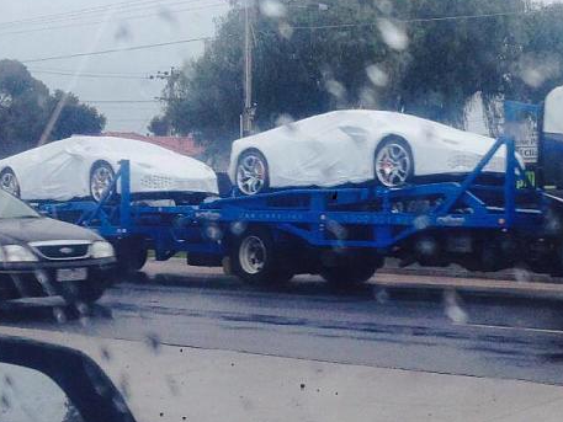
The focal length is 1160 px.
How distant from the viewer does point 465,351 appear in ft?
32.8

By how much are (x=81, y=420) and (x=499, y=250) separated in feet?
40.5

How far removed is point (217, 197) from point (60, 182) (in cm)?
264

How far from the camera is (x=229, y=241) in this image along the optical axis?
17694 mm

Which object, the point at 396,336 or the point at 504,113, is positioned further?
the point at 504,113

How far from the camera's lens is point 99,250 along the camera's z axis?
13.3 metres

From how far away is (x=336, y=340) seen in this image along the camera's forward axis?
426 inches

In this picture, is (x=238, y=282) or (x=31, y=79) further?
(x=31, y=79)

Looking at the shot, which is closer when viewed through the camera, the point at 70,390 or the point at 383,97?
the point at 70,390

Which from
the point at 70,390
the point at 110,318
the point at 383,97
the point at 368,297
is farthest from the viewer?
the point at 383,97

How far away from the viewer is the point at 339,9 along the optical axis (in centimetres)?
3983

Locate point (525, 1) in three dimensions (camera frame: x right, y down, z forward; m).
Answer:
(8.84, -7.59, 41.74)

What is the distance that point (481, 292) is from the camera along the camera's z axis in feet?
51.5

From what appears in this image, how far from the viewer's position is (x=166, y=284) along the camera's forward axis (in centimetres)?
1773

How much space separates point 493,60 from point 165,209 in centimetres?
2415

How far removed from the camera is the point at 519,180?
1467cm

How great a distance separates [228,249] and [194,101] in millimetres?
26738

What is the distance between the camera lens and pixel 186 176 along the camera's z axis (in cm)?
1924

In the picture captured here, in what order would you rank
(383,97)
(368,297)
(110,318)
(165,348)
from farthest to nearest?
(383,97), (368,297), (110,318), (165,348)

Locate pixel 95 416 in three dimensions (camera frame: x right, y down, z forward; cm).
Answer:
(-44, 49, 279)

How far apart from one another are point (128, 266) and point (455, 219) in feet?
22.4

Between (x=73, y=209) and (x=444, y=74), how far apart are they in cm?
2334

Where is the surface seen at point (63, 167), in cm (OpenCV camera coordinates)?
(-362, -72, 1941)
